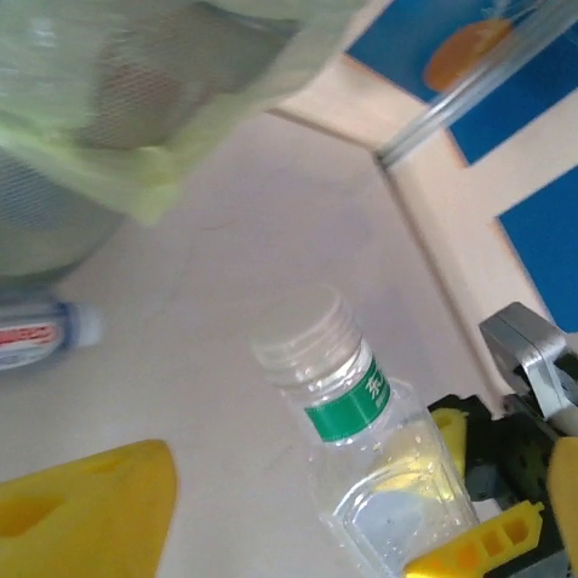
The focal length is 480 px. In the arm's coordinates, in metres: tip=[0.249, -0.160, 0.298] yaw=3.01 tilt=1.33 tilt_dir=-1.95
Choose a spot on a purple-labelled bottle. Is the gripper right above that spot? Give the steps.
Purple-labelled bottle: at (21, 337)
Spot straight below the gripper: left of the image
Error right in the image: about -0.056 m, ignoring height (the point only appears right of the landing spot because of the viewpoint)
Error up in the image: about 0.134 m
Image right, in the arm's axes = (cos(yaw), sin(yaw)) = (cos(3.01), sin(3.01)) = (-0.991, 0.131)
Image up, in the arm's axes = (-sin(yaw), cos(yaw)) = (-0.131, -0.991)
Move = error right * image right + error up * image up = -0.056 * (-0.991, 0.131) + 0.134 * (-0.131, -0.991) = (0.038, -0.140) m
Target = tip + move = (0.249, -0.160) + (0.038, -0.140) = (0.287, -0.300) m
Distance to move = sqrt(0.038^2 + (-0.140)^2) = 0.145 m
Lined up (within 0.02 m)? 0.145 >= 0.02, so no
